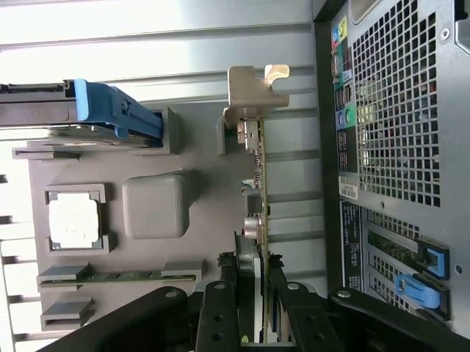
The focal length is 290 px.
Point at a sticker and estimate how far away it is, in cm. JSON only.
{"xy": [348, 183], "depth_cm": 24.3}
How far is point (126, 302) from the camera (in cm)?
27.7
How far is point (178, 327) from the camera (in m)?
0.10
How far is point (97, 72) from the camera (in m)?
0.27
